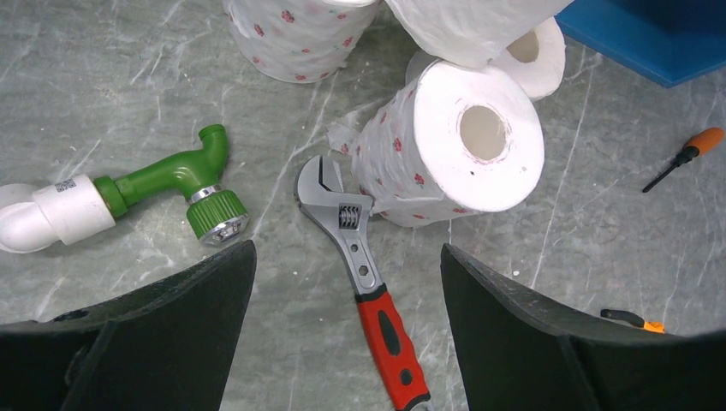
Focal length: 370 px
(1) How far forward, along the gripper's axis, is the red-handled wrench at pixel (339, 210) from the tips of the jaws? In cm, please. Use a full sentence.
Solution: The forward offset of the red-handled wrench at pixel (339, 210) from the gripper's fingertips along the tool axis is 11.5 centimeters.
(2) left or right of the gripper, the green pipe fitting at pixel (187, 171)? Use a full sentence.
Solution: To bring the tool in line with the green pipe fitting at pixel (187, 171), nudge it left.
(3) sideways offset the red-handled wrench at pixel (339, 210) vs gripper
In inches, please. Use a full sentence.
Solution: The left-right offset of the red-handled wrench at pixel (339, 210) with respect to the end effector is 0.6 inches left.
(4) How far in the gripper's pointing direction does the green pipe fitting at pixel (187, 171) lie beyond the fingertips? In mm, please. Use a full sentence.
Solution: Ignoring sideways offset, the green pipe fitting at pixel (187, 171) is ahead of the fingertips along the tool axis by 102 millimeters.
